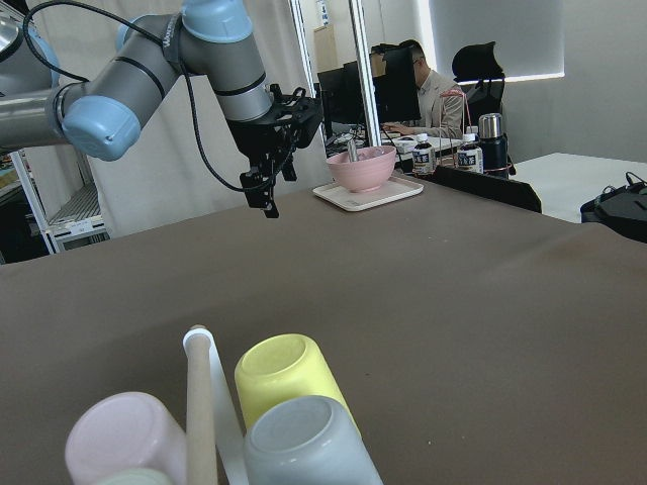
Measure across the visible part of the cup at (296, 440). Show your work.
True size ≈ 5.9 cm
Edges: (245, 440), (361, 440)
Size in pixels = 361 - 245 = 116 px
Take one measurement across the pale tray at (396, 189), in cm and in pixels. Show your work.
True size ≈ 25.8 cm
Edges: (324, 199), (422, 189)
Size in pixels = sqrt((422 - 324)^2 + (199 - 189)^2) = 99 px
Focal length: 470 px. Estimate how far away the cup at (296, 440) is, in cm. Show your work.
Depth = focal length * true size / size in pixels = 470 * 5.9 / 116 = 23.9 cm
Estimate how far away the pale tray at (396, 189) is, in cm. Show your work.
Depth = focal length * true size / size in pixels = 470 * 25.8 / 99 = 122.5 cm
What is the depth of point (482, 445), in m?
0.407
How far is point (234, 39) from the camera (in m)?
0.541
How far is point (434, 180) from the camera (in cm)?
125.2
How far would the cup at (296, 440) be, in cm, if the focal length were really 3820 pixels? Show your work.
Depth = focal length * true size / size in pixels = 3820 * 5.9 / 116 = 194.3 cm
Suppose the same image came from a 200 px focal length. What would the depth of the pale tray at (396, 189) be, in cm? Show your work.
Depth = focal length * true size / size in pixels = 200 * 25.8 / 99 = 52.1 cm
